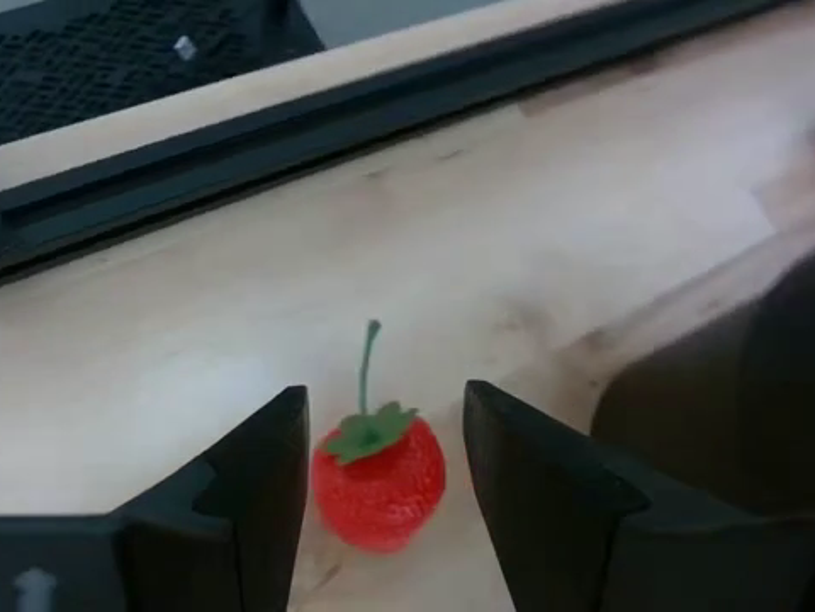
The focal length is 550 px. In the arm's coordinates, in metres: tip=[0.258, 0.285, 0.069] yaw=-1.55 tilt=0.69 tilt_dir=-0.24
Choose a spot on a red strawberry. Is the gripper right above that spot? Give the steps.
Red strawberry: at (379, 485)
Spot straight below the gripper: (317, 439)
Error right in the picture ≈ 0.009 m
Error up in the picture ≈ -0.014 m
Picture right, in the arm's axes = (cos(yaw), sin(yaw)) = (cos(-1.55), sin(-1.55)) = (0.021, -1.000)
Picture up, in the arm's axes = (-sin(yaw), cos(yaw)) = (1.000, 0.021)
Move = error right × picture right + error up × picture up = 0.009 × (0.021, -1.000) + (-0.014) × (1.000, 0.021) = (-0.014, -0.009) m
Goal = tip + move = (0.258, 0.285) + (-0.014, -0.009) = (0.244, 0.276) m
Length of the move = √((-0.014)² + (-0.009)²) = 0.017 m
Lined up (within 0.02 m)? 0.017 < 0.02, so yes
